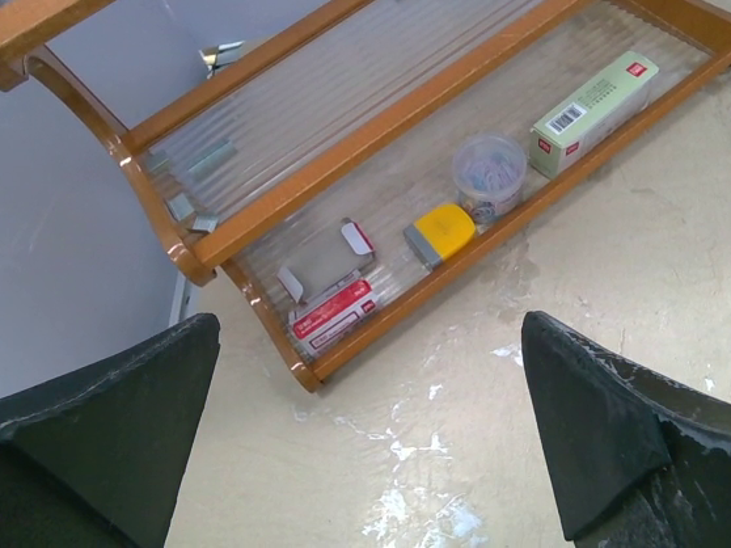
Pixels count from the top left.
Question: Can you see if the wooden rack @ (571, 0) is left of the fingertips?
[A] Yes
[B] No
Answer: [B] No

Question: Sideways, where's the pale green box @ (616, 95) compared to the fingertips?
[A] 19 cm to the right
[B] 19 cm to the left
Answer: [A] 19 cm to the right

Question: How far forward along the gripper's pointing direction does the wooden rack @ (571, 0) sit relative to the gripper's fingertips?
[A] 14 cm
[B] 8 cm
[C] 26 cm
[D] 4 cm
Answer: [C] 26 cm

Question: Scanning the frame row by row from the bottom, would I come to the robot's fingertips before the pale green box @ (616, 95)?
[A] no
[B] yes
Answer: [B] yes

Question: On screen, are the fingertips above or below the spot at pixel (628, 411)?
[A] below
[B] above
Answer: [B] above

